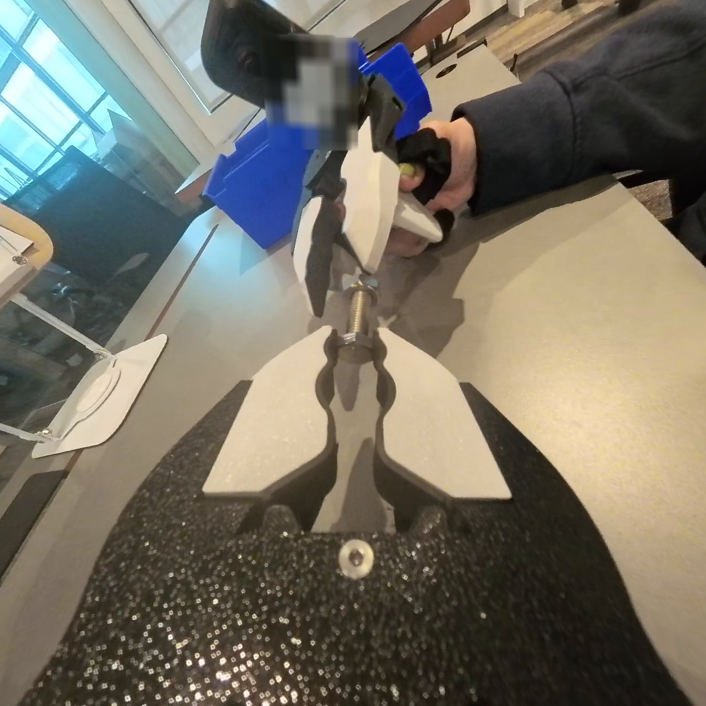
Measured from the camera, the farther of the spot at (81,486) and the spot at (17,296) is the spot at (17,296).
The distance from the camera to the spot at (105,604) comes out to 4.7 cm.
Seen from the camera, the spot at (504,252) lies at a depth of 22.1 cm.
